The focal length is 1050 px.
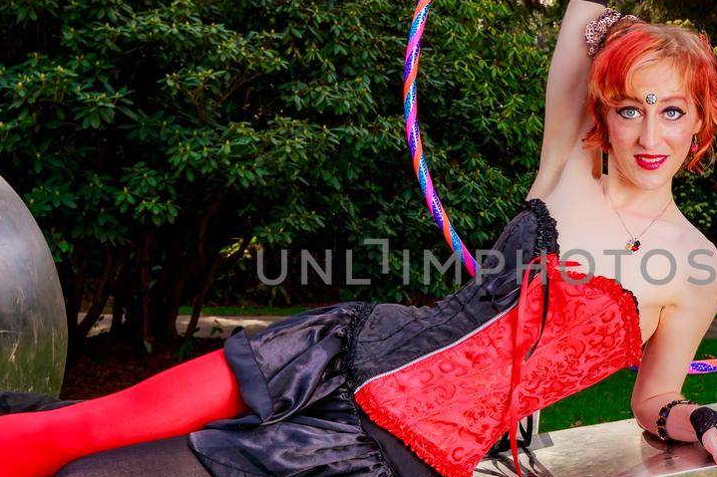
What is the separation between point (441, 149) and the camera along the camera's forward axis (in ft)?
22.0

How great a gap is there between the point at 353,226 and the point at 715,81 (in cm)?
405

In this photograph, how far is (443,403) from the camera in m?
2.42

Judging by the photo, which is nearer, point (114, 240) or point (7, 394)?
point (7, 394)

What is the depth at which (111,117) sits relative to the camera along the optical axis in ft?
18.2

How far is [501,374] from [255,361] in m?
0.57

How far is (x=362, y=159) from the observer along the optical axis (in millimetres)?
6263

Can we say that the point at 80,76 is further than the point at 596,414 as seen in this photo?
No

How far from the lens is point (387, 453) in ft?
7.81

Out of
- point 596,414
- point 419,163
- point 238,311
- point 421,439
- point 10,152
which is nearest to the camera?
point 421,439

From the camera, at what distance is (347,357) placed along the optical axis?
8.13 feet

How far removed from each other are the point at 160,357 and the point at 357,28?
314cm

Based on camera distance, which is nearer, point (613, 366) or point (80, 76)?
point (613, 366)

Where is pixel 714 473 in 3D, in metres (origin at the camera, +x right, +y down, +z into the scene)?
(0.75, 0.50, 2.14)

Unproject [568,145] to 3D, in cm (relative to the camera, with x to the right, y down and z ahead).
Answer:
(59, -26, 289)

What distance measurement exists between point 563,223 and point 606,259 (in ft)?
0.54

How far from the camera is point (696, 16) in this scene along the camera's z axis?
1354 centimetres

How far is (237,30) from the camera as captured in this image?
6316 millimetres

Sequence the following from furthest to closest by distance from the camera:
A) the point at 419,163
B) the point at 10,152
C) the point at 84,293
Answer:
the point at 84,293
the point at 10,152
the point at 419,163

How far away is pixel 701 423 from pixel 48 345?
1629mm

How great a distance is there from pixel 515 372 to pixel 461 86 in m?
4.67

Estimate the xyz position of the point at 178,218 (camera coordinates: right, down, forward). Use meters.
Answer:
(-1.12, -0.12, 6.85)

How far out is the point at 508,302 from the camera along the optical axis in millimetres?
2515
